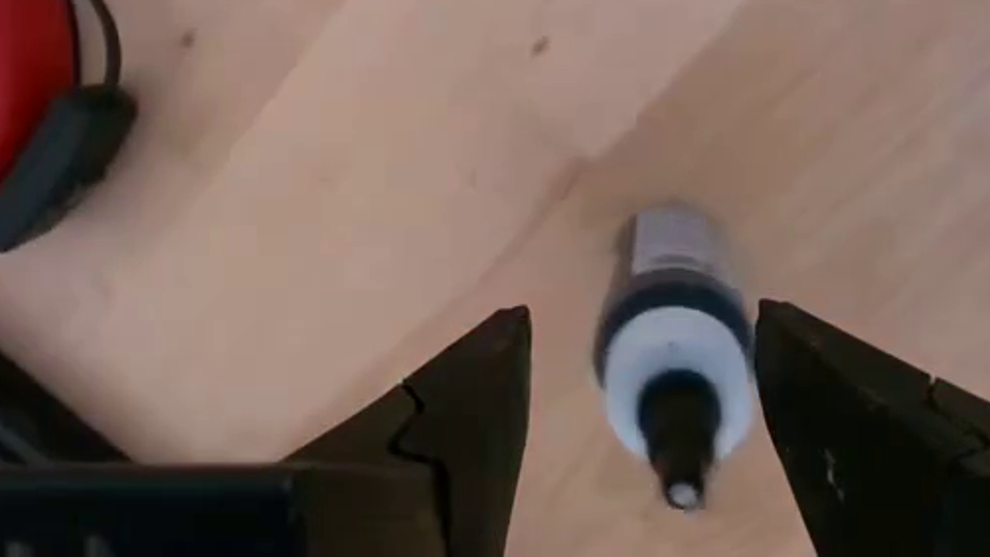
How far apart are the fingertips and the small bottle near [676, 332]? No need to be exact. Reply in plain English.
The distance from the fingertips to the small bottle near [676, 332] is 1 cm.
